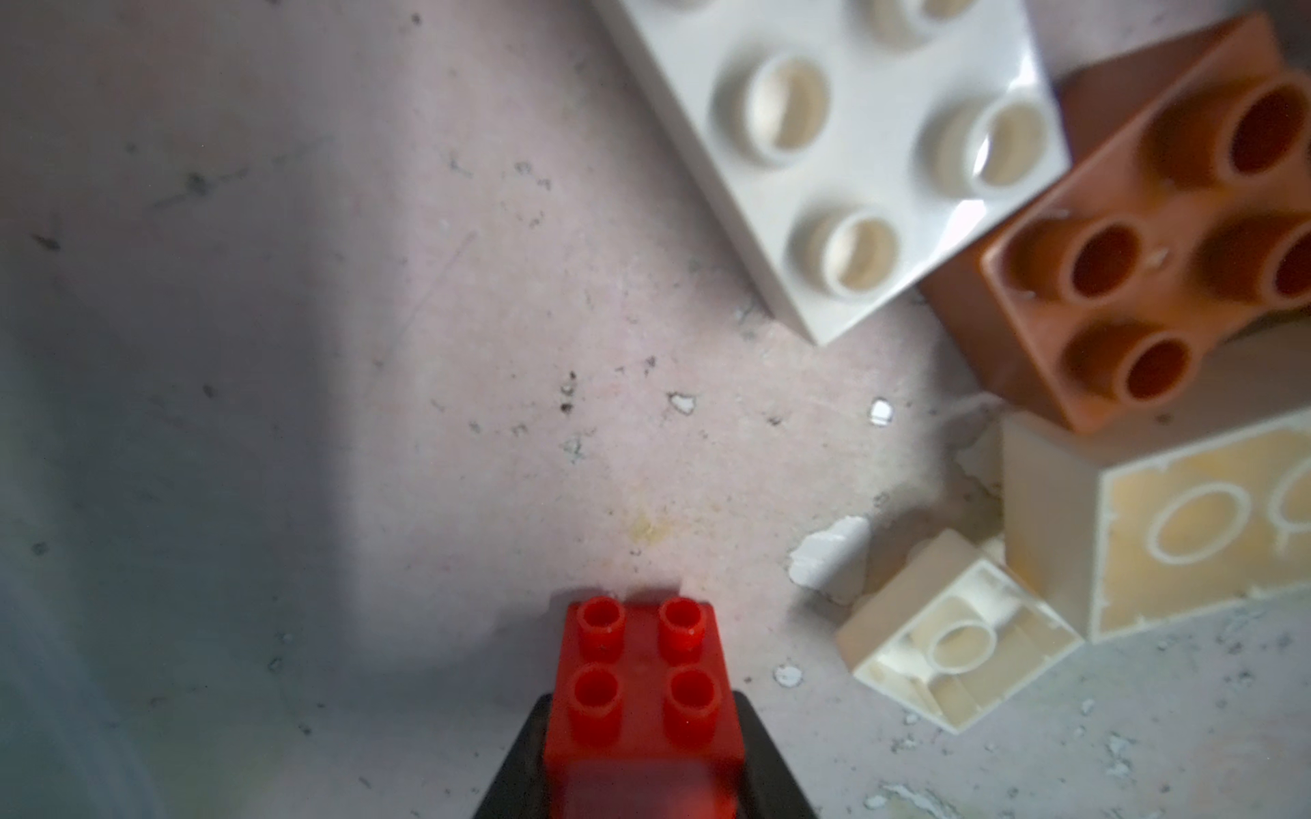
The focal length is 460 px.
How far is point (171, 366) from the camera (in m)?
0.076
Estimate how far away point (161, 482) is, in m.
0.085
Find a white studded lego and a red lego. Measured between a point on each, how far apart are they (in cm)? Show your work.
White studded lego: at (862, 126), depth ≈ 5.0 cm
Red lego: at (644, 755), depth ≈ 7.2 cm
Difference across the image ≈ 8.1 cm
Depth difference = 7.2 − 5.0 = 2.2 cm
Total distance = √(difference across the image² + depth difference²) = √(8.1² + 2.2²) = 8.4 cm
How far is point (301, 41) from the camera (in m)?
0.059
